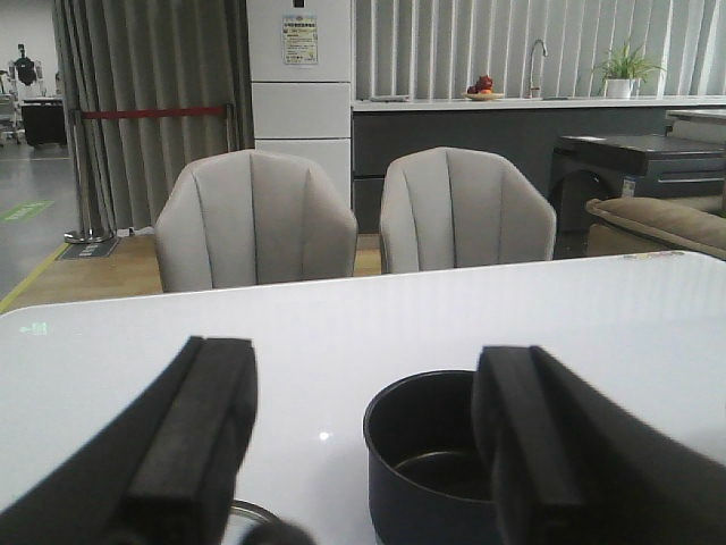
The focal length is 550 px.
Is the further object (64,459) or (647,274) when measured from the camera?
(647,274)

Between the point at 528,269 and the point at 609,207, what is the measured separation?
2.978ft

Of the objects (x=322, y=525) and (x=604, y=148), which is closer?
(x=322, y=525)

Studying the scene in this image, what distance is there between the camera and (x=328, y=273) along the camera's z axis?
137.3 cm

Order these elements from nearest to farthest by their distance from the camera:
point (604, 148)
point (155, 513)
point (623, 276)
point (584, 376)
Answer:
point (155, 513)
point (584, 376)
point (623, 276)
point (604, 148)

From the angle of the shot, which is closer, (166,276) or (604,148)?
(166,276)

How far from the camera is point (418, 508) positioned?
1.244 feet

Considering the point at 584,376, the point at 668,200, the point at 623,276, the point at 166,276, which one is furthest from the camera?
the point at 668,200

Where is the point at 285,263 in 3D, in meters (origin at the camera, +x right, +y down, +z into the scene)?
(-0.200, 0.043, 1.412)

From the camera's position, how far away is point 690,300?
2.995ft

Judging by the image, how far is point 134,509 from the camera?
7.0 centimetres

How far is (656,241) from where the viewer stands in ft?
5.274

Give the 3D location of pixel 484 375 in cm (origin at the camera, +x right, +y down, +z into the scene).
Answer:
(2.2, 2.4, 10.3)

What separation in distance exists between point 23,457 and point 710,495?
62.4cm

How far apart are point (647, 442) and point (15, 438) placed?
0.648 meters

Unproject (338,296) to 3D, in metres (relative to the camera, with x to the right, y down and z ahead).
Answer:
(-0.042, 0.083, 0.923)

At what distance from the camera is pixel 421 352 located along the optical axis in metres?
0.740

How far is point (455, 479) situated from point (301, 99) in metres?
2.754

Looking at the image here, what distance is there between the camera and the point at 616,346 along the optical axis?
0.756 m

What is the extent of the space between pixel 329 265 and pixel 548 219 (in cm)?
55.7

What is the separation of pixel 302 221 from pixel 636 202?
1.077 m

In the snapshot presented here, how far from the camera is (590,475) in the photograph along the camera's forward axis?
78 mm

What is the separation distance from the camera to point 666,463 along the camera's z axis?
0.072 m
